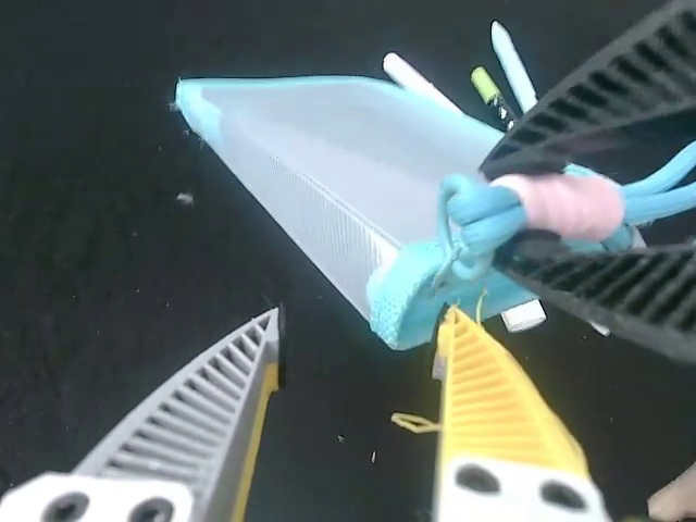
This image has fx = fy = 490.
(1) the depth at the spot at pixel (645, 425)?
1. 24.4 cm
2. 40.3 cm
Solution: 1
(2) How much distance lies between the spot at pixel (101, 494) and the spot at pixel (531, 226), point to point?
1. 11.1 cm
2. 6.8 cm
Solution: 1
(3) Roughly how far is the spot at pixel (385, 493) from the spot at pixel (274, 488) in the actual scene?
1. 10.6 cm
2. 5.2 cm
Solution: 2
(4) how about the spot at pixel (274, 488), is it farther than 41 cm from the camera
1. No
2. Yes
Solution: 1
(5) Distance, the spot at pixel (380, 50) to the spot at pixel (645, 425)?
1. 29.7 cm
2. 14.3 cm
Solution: 1
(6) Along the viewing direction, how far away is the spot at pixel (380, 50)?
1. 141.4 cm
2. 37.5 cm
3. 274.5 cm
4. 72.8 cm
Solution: 2
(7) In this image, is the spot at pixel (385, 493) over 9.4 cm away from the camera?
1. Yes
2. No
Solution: 1
